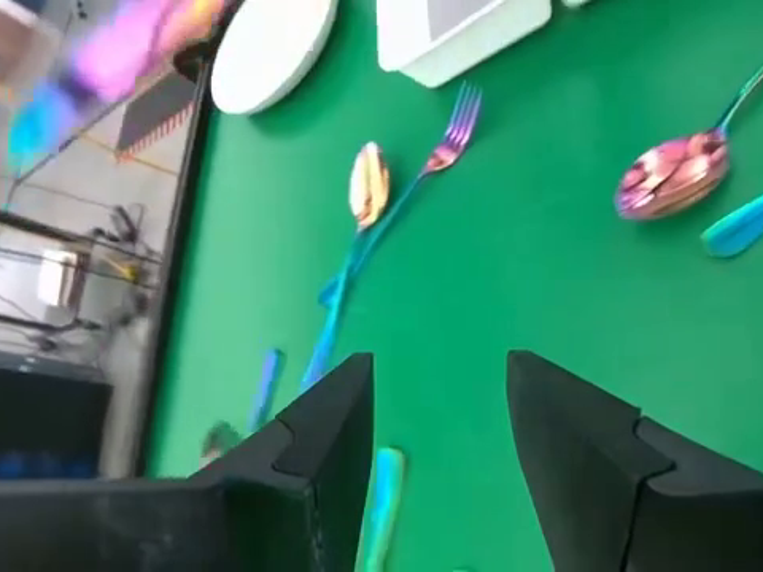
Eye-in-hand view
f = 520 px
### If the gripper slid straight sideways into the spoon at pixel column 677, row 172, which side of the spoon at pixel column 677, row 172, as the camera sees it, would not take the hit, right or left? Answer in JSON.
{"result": "right"}

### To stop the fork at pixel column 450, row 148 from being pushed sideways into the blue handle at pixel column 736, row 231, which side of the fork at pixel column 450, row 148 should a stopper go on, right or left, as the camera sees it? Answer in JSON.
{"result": "right"}

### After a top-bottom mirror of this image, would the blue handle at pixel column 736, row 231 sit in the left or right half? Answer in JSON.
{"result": "right"}

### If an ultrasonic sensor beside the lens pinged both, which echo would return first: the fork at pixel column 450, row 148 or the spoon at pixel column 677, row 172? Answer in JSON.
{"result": "the spoon"}

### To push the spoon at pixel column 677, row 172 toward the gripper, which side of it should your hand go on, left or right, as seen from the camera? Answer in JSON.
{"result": "right"}

